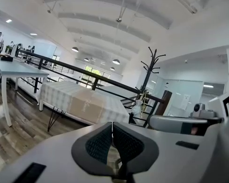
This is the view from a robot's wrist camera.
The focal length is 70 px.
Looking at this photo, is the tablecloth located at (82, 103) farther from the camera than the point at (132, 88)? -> nope
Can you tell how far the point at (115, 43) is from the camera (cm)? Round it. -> ~386 centimeters
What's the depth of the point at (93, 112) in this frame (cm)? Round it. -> ~66 centimeters
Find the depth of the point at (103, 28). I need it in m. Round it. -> ~2.88 meters
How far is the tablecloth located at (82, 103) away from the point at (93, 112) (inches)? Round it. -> ~6 inches
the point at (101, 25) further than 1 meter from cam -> yep
